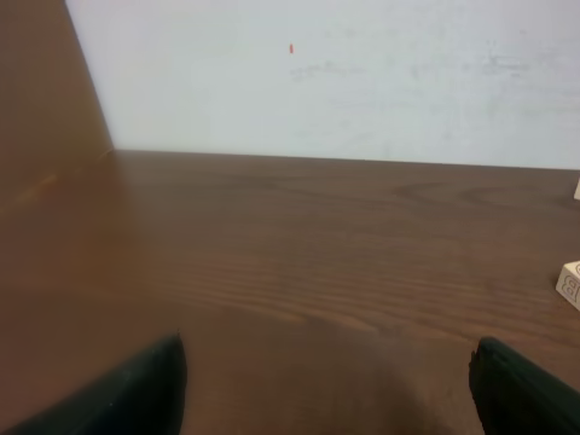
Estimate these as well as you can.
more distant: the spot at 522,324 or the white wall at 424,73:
white wall at 424,73
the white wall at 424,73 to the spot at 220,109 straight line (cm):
32
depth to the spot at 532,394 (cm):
6
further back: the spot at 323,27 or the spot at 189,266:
spot at 323,27
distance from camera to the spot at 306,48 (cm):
56
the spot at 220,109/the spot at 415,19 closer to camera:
spot at 415,19
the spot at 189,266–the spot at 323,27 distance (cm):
37
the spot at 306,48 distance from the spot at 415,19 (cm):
15
